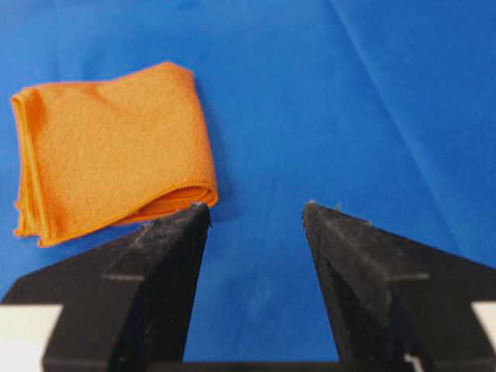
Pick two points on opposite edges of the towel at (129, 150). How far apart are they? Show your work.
Physical size ≈ 14.4 cm
Edges: (20, 170), (208, 137)
Size in pixels = √((208 − 20)² + (170 − 137)²) = 191 px
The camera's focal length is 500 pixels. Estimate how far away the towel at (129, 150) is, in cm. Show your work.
Distance = focal length × physical size ÷ size in pixels = 500 × 14.4 ÷ 191 = 37.7 cm
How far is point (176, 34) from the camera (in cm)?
50.0
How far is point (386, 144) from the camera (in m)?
0.411
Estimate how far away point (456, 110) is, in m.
0.431
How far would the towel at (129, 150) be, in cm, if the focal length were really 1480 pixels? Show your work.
Distance = focal length × physical size ÷ size in pixels = 1480 × 14.4 ÷ 191 = 111.6 cm
